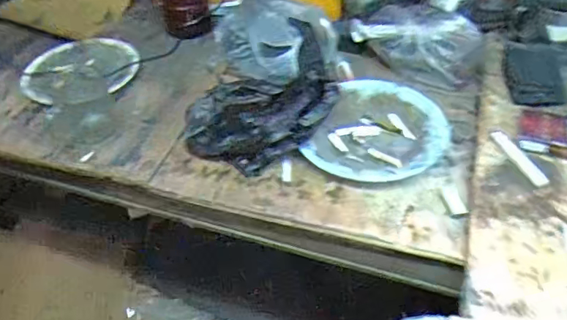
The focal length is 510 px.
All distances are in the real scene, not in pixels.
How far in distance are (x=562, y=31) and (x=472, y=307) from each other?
18.17 inches

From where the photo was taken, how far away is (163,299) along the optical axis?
4.449 ft

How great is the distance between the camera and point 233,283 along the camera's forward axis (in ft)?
4.458

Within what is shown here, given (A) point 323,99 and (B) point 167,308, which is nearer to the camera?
(A) point 323,99

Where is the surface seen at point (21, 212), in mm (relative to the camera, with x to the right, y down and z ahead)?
(-808, 162, 1577)

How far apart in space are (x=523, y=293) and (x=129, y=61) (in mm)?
643

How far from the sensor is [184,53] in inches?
33.49

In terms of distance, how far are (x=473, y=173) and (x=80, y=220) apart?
4.110ft

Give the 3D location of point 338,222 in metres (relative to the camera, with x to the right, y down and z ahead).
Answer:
(0.063, 0.072, 0.586)

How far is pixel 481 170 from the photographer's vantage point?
610 millimetres

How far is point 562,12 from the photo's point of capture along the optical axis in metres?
0.724

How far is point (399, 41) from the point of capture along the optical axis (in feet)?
2.384

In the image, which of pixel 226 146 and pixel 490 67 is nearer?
pixel 226 146

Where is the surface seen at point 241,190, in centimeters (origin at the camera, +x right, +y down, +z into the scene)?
(-5.2, 3.7, 62.6)

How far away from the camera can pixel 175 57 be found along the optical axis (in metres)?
0.842

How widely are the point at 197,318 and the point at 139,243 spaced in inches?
11.64

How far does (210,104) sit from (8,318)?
1.038 m

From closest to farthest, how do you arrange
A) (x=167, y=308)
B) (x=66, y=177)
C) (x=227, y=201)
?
(x=227, y=201) → (x=66, y=177) → (x=167, y=308)

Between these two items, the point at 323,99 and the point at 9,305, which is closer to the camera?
the point at 323,99

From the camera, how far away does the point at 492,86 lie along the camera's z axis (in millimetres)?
719

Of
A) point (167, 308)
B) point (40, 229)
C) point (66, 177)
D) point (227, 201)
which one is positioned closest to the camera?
point (227, 201)

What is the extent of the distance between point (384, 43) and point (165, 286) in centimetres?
93.3

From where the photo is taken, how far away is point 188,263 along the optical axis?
54.57 inches
